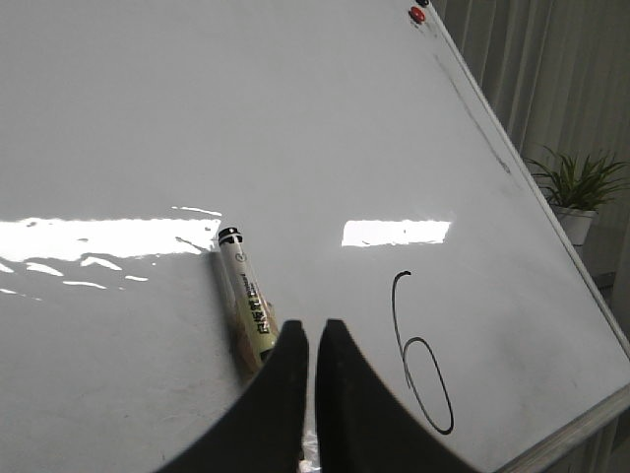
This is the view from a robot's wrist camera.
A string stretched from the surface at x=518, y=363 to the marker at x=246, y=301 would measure 28.2 centimeters.
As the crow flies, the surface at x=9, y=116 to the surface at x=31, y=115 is 1.1 centimeters.
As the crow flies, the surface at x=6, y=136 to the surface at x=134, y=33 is 13.7 centimeters.
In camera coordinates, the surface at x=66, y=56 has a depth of 30.8 centimeters.
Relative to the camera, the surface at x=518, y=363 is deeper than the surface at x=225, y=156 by 9.0 centimeters.
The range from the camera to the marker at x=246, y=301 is 28.3 centimeters.
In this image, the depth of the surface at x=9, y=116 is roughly 26.4 centimeters.
